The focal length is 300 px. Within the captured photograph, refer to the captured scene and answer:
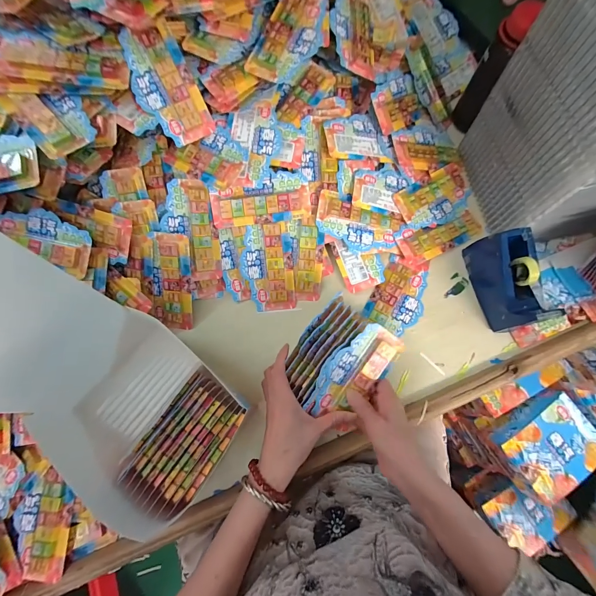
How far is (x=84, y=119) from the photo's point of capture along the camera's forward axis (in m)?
0.372

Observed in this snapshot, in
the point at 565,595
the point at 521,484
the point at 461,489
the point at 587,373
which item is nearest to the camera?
the point at 565,595

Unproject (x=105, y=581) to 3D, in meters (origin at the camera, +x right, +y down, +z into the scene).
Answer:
(-0.508, 0.747, 0.779)

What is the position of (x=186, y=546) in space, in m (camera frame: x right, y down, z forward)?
(-0.155, 0.346, 0.411)

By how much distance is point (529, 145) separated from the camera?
373 millimetres

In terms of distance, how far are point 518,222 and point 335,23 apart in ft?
1.277

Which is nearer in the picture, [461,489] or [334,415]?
[334,415]

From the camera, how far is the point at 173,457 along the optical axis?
36.2cm

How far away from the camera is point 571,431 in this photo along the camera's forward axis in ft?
2.139

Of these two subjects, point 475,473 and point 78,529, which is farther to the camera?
point 475,473

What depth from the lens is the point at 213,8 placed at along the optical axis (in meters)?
0.378

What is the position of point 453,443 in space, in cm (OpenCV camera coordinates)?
(47.6, 44.5, 90.7)

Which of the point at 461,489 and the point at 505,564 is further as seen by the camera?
the point at 461,489

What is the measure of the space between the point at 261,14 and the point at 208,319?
0.456 m

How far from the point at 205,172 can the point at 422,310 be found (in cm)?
37.6

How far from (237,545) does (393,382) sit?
0.886 feet

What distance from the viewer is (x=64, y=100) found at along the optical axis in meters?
0.375

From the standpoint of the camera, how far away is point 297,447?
340mm

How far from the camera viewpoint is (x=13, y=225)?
0.397 metres

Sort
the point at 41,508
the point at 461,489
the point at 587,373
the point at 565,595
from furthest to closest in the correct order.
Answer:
the point at 461,489 → the point at 587,373 → the point at 41,508 → the point at 565,595

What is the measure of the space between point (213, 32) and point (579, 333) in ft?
2.151

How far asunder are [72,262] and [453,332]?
1.788 ft

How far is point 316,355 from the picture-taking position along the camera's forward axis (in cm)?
38.6
